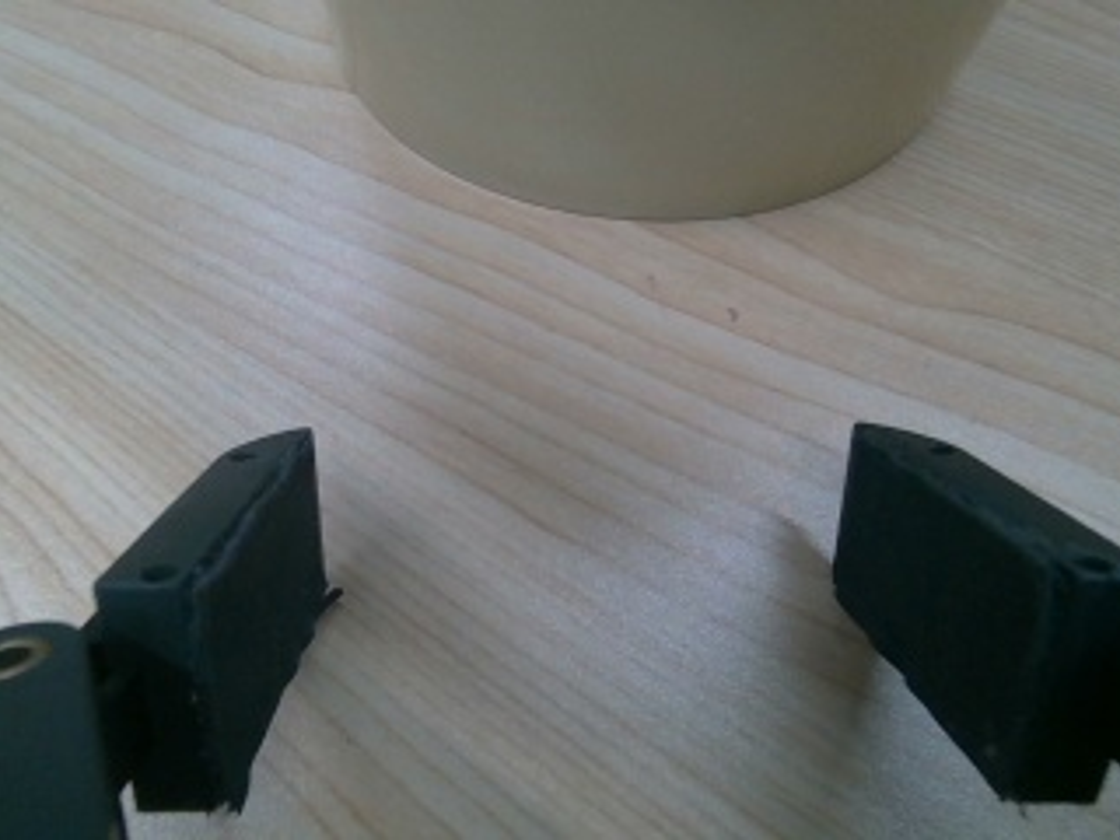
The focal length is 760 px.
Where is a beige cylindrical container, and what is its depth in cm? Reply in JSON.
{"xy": [642, 110], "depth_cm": 11.8}
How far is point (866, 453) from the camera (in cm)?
8.5
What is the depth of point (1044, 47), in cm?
16.3
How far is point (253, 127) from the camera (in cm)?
15.1
